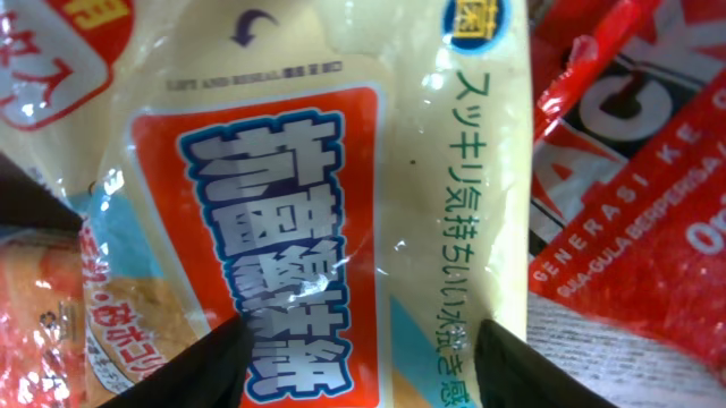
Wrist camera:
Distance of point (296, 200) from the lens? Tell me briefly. In camera coordinates, point (296, 200) has a depth of 2.8 inches.
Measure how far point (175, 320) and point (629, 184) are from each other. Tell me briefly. A straight line from point (175, 320) to point (629, 184) would be 4.1 inches long.
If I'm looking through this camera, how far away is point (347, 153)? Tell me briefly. The distance between the lens and point (347, 153) is 2.8 inches.
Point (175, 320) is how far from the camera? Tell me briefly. From the viewpoint of this photo, point (175, 320) is 3.2 inches away.
